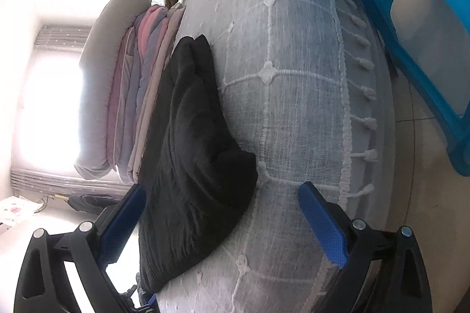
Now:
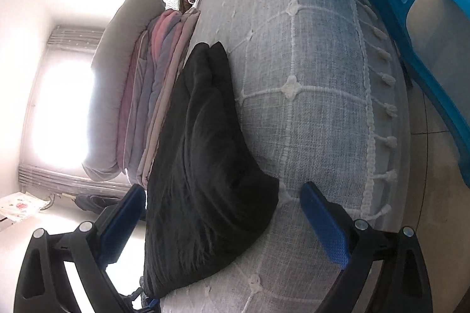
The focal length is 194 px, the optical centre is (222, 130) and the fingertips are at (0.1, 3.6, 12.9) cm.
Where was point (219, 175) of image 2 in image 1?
[200, 151]
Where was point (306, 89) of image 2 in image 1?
[282, 73]
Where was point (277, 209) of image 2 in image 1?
[259, 188]
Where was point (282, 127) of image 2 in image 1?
[260, 110]
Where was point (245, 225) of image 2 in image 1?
[227, 201]
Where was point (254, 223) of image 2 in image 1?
[234, 199]
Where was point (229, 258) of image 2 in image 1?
[215, 238]
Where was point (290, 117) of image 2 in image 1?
[267, 100]
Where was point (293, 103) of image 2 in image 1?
[269, 87]
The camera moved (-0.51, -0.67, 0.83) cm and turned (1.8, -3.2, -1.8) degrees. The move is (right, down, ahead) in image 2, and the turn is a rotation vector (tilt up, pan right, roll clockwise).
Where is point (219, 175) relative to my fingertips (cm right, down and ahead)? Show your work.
In image 1: (200, 151)
Lens distortion: too large to triangulate
Depth by eye ≈ 12.9 cm
Right of the camera = (x - centre x) * depth / focal length = (219 - 222) * 12.9 / 194 = -0.2 cm
Down from the camera = (y - centre y) * depth / focal length = (175 - 130) * 12.9 / 194 = 3.0 cm
From the fingertips = (right, down, depth) - fingertips = (-0.2, 3.0, 12.9) - (0.1, 3.6, 12.9) = (-0.3, -0.6, 0.0) cm
Between the fingers? yes
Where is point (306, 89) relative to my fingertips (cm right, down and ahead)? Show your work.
In image 1: (282, 73)
Lens distortion: too large to triangulate
Depth by eye ≈ 11.6 cm
Right of the camera ≈ 5.5 cm
Down from the camera ≈ -2.7 cm
From the fingertips = (right, down, depth) - fingertips = (5.5, -2.7, 11.6) - (0.1, 3.6, 12.9) = (5.4, -6.3, -1.3) cm
Between the fingers? no
